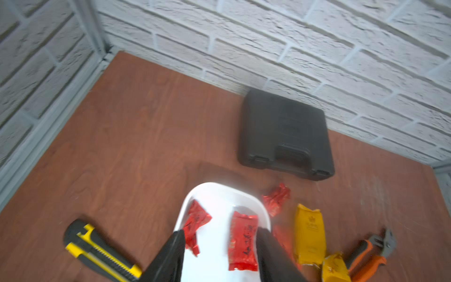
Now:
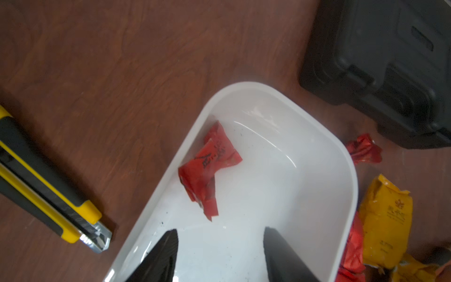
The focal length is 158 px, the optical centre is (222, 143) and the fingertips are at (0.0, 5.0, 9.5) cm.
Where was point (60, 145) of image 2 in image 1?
[116, 237]
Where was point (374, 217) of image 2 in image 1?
[300, 232]
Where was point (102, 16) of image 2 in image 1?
[130, 163]
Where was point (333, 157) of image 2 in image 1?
[255, 206]
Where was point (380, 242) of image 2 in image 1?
[307, 247]
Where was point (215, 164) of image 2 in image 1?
[195, 226]
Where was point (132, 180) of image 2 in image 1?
[154, 247]
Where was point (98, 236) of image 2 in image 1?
out of view
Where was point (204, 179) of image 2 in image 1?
[190, 236]
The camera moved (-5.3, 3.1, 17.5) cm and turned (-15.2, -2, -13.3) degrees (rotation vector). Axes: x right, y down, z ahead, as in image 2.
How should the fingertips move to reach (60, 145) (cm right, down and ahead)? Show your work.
In image 1: (116, 237)
Lens distortion: small
Without the rotation = (116, 237) rotated by (15.2, 2, 13.3) degrees = (121, 164)
Disparity in x = 121 - 60 = 61 px
Pixels from centre = 121 - 222 = -101 px
Depth = (focal length * move right - pixels from centre * move ahead) / disparity = (158 * (-5.3) - (-101) * 17.5) / 61 = (-837.4 - (-1767.5)) / 61 = 930.1 / 61 = 15.2 cm
Right of the camera = (x - centre x) * depth / focal length = (60 - 222) * 15.2 / 158 = -15.6 cm
Down from the camera = (y - centre y) * depth / focal length = (145 - 143) * 15.2 / 158 = 0.2 cm
From the fingertips = (right, down, depth) - fingertips = (-15.6, 0.2, 15.2) - (0.0, 5.0, 9.5) = (-15.6, -4.8, 5.7) cm
Would the fingertips close on that exact spot? no
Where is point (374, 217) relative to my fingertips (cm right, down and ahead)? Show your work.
In image 1: (300, 232)
Lens distortion: small
Without the rotation = (300, 232) rotated by (15.2, 2, 13.3) degrees = (282, 198)
Disparity in x = 282 - 374 = -92 px
Pixels from centre = 282 - 222 = 60 px
Depth = (focal length * move right - pixels from centre * move ahead) / disparity = (158 * (-5.3) - 60 * 17.5) / (-92) = (-837.4 - 1050) / (-92) = -1887.4 / (-92) = 20.5 cm
Right of the camera ~ 19.8 cm
Down from the camera ~ 9.0 cm
From the fingertips = (right, down, depth) - fingertips = (19.8, 9.0, 20.5) - (0.0, 5.0, 9.5) = (19.8, 4.0, 11.0) cm
Would the fingertips close on that exact spot? no
